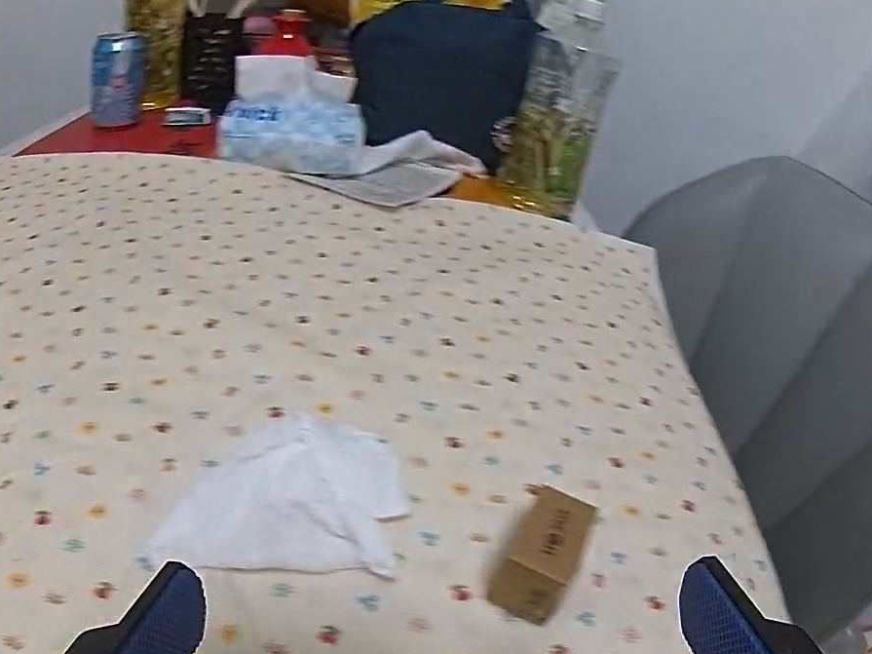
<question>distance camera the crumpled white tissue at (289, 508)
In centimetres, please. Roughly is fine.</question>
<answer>The camera is 23 centimetres from the crumpled white tissue at (289, 508).</answer>
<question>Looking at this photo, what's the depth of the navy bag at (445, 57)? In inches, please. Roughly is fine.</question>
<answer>Estimated at 22 inches.</answer>
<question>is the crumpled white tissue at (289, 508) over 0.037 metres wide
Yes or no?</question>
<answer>Yes</answer>
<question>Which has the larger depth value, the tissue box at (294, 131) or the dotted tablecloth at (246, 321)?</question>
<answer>That would be the tissue box.</answer>
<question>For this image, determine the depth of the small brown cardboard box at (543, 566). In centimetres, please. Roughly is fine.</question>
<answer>I'd say 21 centimetres.</answer>
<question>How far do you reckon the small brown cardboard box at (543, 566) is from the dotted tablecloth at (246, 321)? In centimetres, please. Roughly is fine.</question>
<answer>It's about 22 centimetres.</answer>
